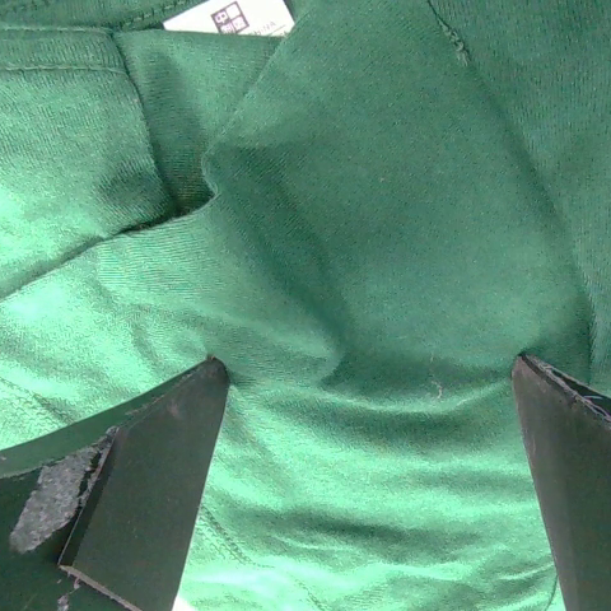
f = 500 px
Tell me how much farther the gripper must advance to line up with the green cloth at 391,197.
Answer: around 1.4 centimetres
